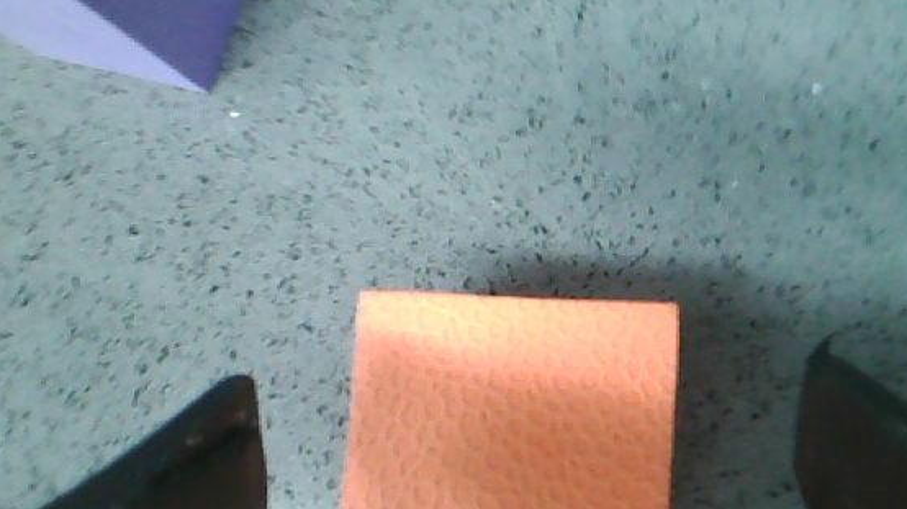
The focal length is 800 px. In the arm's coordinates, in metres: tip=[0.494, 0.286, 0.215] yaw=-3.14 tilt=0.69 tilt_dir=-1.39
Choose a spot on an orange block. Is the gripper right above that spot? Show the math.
Orange block: at (508, 488)
Where the gripper would land: (557, 431)
Offset right in the picture ≈ -0.009 m
Offset up in the picture ≈ -0.009 m
Picture right, in the arm's axes = (cos(yaw), sin(yaw)) = (cos(-3.14), sin(-3.14)) = (-1.000, -0.002)
Picture up, in the arm's axes = (-sin(yaw), cos(yaw)) = (0.002, -1.000)
Move = offset right · picture right + offset up · picture up = -0.009 · (-1.000, -0.002) + (-0.009) · (0.002, -1.000) = (0.009, 0.009) m
Target = tip + move = (0.494, 0.286) + (0.009, 0.009) = (0.503, 0.295) m
Distance to move = √(0.009² + 0.009²) = 0.013 m
Lined up (within 0.02 m)? 0.013 < 0.02, so yes
